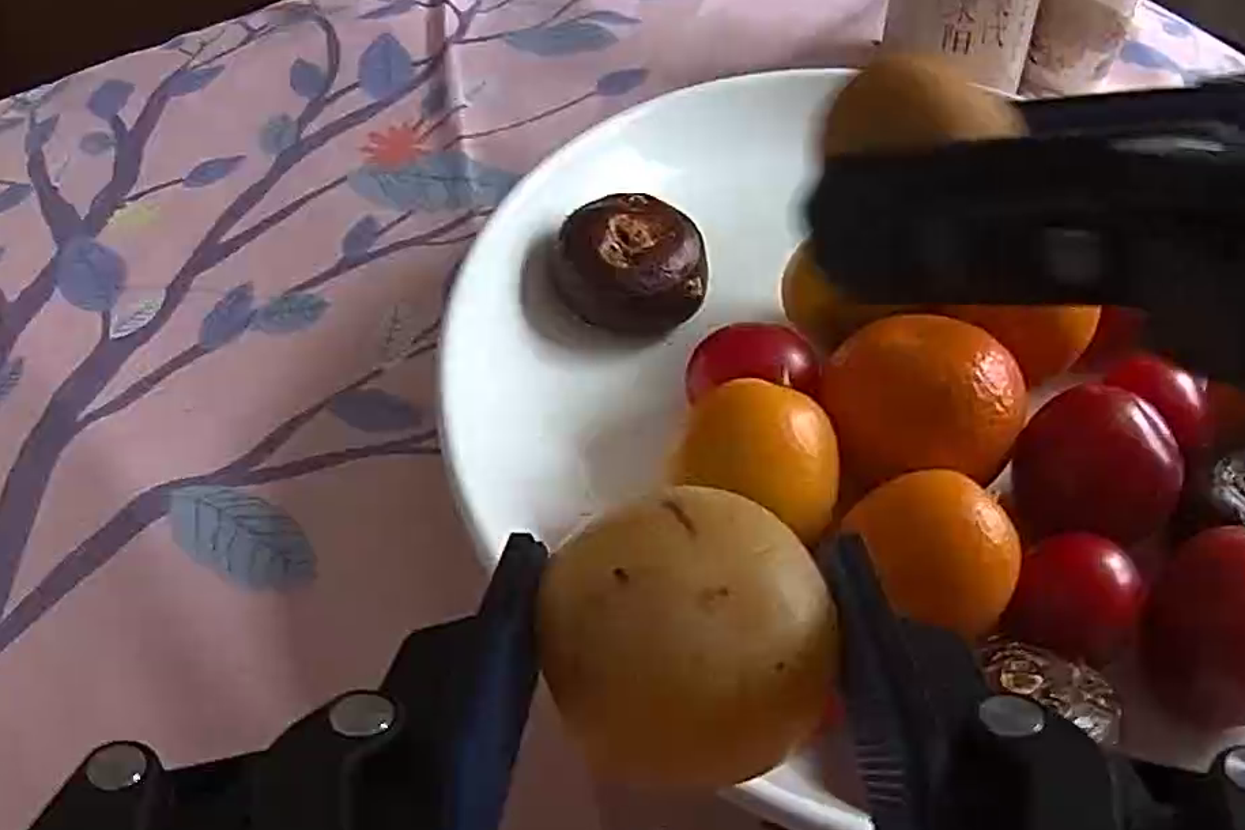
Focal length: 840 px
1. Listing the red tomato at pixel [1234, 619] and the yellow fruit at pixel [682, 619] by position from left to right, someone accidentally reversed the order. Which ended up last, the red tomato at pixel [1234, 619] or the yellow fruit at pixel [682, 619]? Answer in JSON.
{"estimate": "the yellow fruit"}
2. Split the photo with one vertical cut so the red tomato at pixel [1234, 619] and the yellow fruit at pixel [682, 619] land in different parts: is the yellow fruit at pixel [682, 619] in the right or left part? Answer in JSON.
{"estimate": "left"}
